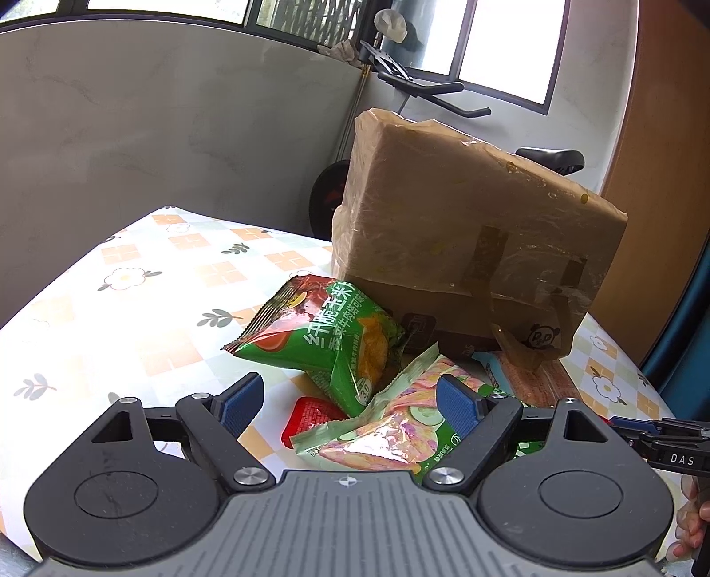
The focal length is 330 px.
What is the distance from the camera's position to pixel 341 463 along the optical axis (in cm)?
17.6

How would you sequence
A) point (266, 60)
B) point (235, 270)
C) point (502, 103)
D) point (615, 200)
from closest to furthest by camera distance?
1. point (235, 270)
2. point (615, 200)
3. point (266, 60)
4. point (502, 103)

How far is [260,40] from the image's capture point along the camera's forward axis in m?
0.906

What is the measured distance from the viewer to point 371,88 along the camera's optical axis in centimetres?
139.3

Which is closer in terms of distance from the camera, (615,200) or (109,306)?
(109,306)

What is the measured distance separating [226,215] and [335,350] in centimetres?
117.9

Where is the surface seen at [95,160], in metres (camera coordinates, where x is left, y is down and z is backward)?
(0.752, -0.414, -0.706)

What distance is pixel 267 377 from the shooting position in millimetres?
272

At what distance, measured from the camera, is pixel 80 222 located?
0.757 m

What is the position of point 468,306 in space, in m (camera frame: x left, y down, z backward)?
(-0.112, 0.006, -0.304)

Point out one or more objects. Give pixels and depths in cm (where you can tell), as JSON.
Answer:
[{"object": "pink-and-green bag", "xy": [391, 426], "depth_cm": 19.3}, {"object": "small red packet", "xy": [311, 420]}, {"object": "box", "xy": [466, 240], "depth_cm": 27.1}, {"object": "grey partition wall", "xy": [155, 133], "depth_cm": 82.8}, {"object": "green chip bag", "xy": [324, 342], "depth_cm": 23.3}]

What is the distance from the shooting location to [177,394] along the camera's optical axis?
232 millimetres

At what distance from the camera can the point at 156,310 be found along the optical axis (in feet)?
1.006

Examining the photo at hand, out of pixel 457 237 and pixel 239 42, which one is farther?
pixel 239 42

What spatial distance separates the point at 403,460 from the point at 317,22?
1.809 metres

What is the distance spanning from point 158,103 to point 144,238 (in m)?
0.684

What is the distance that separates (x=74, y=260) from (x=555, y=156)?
4.984 ft

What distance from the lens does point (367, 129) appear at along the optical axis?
255 mm
